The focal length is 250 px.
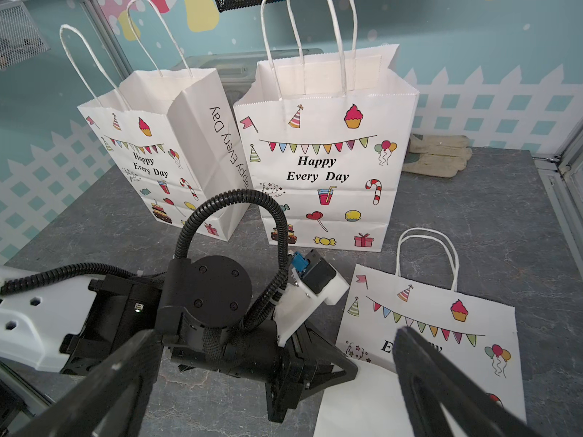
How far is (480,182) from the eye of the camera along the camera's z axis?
0.534 m

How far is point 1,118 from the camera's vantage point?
54.1cm

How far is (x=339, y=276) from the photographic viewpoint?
0.247m

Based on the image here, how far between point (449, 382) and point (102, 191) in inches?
34.46

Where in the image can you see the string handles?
(425, 232)

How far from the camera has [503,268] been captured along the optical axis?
0.416 m

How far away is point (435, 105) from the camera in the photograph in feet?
1.942

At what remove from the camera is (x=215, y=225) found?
1.594 feet

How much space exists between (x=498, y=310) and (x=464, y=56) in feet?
1.489

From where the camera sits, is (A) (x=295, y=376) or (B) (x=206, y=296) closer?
(B) (x=206, y=296)

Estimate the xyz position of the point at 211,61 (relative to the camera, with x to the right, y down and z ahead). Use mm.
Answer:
(-204, -374, 599)

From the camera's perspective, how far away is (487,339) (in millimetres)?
356

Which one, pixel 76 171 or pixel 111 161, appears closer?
pixel 76 171

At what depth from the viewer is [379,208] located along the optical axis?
1.243 feet

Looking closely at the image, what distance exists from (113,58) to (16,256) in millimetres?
614

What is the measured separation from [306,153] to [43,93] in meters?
0.781

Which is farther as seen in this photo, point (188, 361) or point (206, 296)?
point (188, 361)

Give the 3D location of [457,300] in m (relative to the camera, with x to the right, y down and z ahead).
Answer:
(0.246, 0.115, 0.389)
